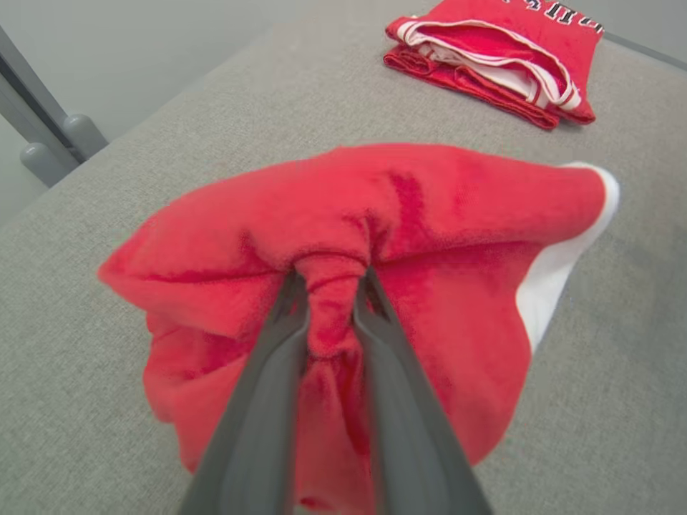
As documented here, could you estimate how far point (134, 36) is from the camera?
48.7 cm

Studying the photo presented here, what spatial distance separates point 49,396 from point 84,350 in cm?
2.8

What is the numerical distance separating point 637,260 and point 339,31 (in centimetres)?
34.2

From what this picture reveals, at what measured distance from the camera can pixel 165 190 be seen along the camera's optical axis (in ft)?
0.846

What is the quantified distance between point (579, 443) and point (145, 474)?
22.2cm

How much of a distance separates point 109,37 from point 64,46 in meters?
0.062

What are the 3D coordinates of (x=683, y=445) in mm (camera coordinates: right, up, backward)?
(188, -104, -187)

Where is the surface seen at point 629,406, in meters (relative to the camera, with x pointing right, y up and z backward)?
(0.161, -0.084, -0.195)

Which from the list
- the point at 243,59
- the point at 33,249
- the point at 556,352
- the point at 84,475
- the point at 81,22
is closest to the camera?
the point at 84,475

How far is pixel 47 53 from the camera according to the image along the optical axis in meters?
0.416

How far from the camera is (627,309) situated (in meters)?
0.219

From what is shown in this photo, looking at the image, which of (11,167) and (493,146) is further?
(11,167)

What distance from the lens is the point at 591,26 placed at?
32.9cm

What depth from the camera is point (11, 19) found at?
0.369 meters

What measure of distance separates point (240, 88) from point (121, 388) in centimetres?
26.8

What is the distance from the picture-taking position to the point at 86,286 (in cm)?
22.2

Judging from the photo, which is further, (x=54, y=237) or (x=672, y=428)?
(x=54, y=237)

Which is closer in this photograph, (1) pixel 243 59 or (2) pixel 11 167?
(1) pixel 243 59

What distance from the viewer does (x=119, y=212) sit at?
0.828ft

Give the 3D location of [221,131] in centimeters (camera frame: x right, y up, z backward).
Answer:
(-10.2, 10.6, -28.9)

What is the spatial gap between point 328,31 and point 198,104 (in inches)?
6.36

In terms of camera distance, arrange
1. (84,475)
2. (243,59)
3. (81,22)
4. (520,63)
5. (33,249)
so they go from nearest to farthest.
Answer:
1. (84,475)
2. (33,249)
3. (520,63)
4. (243,59)
5. (81,22)

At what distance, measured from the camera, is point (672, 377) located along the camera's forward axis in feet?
0.668
